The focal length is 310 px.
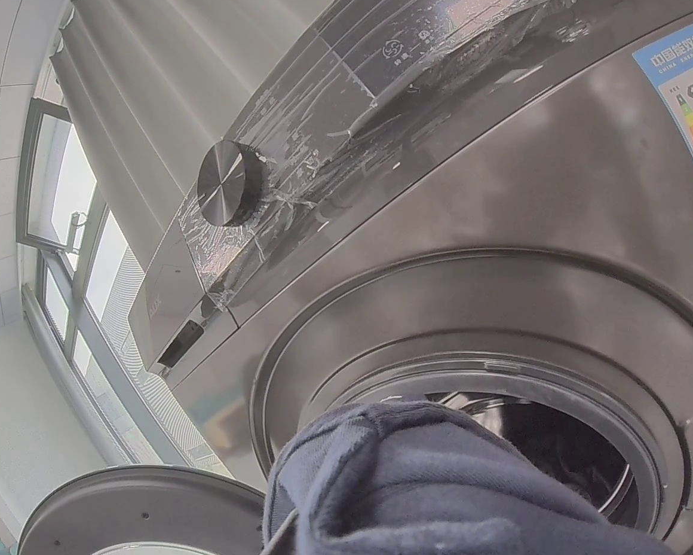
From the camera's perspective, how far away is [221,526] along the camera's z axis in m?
0.244

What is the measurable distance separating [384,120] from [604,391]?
0.194 m

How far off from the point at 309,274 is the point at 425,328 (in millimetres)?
82

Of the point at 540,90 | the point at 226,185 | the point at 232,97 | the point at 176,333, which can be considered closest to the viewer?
the point at 540,90

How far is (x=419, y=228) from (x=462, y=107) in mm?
65

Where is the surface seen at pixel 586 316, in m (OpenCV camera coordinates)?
(0.130, 0.015, 0.144)

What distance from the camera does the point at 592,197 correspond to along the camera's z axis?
0.127 meters

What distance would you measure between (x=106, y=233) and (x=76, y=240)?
1.610 ft

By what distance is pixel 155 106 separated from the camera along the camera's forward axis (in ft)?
3.057

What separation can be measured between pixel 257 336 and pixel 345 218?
12.4 cm

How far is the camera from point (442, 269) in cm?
17.2

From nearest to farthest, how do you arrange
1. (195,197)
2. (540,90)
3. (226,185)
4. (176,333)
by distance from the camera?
(540,90)
(226,185)
(195,197)
(176,333)

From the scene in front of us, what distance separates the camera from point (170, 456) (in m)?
2.044

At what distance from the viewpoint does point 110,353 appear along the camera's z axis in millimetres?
2126

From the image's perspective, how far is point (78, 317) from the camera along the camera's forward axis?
2.097 m

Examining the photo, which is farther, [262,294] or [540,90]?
[262,294]

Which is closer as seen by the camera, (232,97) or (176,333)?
(176,333)

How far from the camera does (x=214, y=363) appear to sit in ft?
0.930

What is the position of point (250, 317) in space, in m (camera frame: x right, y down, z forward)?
(-0.077, 0.031, 0.241)

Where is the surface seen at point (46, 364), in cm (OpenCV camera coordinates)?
(-347.2, 81.9, 255.1)

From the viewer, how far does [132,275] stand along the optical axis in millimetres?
1747

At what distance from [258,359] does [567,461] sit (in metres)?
0.403

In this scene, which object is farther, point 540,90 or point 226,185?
point 226,185
